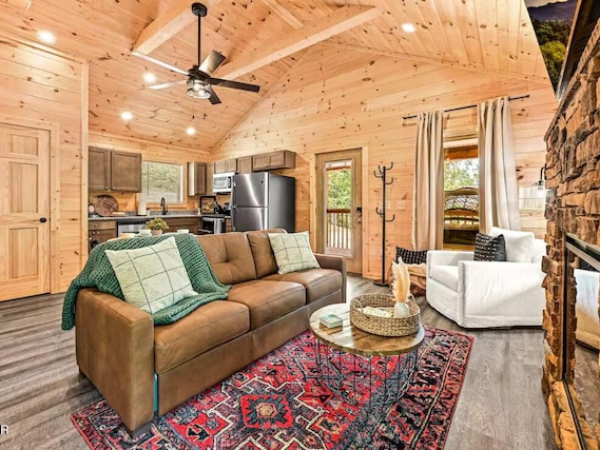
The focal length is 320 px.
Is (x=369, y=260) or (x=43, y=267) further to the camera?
(x=369, y=260)

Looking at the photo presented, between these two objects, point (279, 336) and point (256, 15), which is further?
point (256, 15)

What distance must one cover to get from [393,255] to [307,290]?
234cm

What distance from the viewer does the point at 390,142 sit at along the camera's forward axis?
4.62 m

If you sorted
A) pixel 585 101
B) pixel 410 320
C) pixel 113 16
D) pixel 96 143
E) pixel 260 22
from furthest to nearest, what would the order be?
pixel 96 143, pixel 260 22, pixel 113 16, pixel 410 320, pixel 585 101

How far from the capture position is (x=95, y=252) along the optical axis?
2.11 meters

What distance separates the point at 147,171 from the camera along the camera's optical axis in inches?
252

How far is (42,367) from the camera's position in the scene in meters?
2.19

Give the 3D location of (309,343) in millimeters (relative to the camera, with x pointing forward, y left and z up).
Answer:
(2588, -76, -952)

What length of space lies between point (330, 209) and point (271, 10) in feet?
9.85

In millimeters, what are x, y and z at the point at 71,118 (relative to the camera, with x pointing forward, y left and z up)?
(4036, 2890, 1345)

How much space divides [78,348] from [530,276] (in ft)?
11.6

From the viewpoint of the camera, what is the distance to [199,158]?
716cm

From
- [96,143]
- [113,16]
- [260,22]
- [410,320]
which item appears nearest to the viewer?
[410,320]

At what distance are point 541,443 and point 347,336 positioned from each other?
39.5 inches

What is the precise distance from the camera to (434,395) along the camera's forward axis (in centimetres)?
189

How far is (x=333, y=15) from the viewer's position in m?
3.62

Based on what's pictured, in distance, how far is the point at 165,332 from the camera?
166cm

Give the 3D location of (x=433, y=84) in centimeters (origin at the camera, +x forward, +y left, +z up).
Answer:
(423, -176, 184)

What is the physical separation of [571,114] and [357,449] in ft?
5.53

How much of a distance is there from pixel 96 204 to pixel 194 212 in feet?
6.11

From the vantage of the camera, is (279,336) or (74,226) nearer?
(279,336)

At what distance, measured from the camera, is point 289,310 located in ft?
8.14
